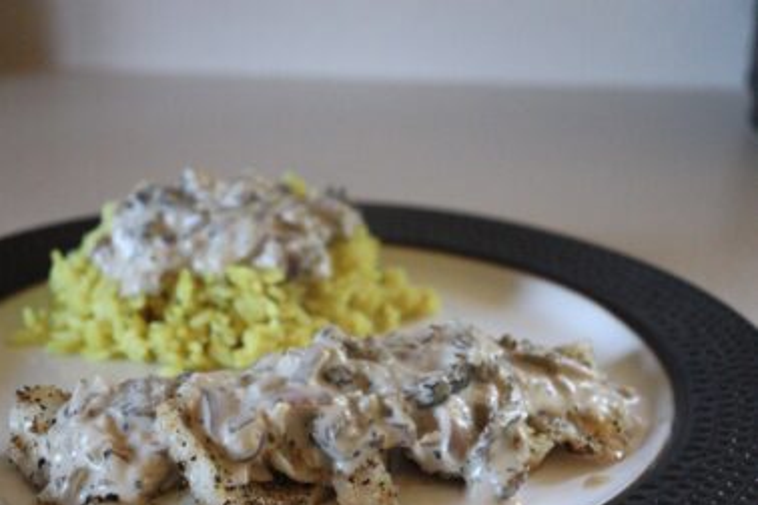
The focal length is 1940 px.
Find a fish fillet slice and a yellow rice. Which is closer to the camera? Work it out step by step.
Fish fillet slice: pixel (241, 503), depth ≈ 48.7 cm
Yellow rice: pixel (215, 307), depth ≈ 60.8 cm
Depths: 48.7 < 60.8
Answer: fish fillet slice
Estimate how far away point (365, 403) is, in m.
0.510
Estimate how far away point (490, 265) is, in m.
0.661
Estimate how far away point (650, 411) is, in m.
0.564
